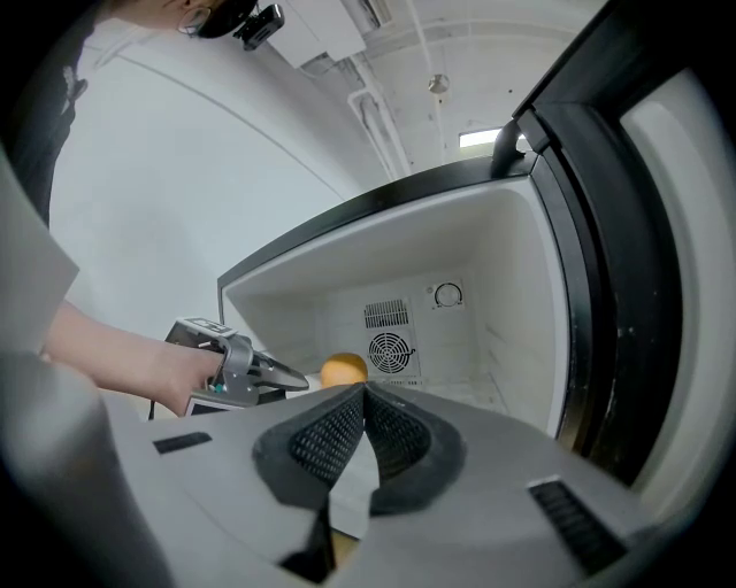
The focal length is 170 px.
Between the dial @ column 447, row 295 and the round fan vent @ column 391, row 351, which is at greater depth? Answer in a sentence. Comparing the dial @ column 447, row 295 with the round fan vent @ column 391, row 351, the object at greater depth is the round fan vent.
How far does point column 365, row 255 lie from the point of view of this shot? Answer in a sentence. Point column 365, row 255 appears at a camera distance of 16.1 centimeters.
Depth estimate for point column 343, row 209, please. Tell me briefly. The depth of point column 343, row 209 is 12.1 centimeters.
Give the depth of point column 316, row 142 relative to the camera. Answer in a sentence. The z-distance from the camera to point column 316, row 142 is 103.7 centimeters.
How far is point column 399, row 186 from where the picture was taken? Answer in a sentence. The estimated depth of point column 399, row 186 from the camera is 10.3 centimeters.
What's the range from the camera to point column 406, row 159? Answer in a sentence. The z-distance from the camera to point column 406, row 159 is 156.6 centimeters.
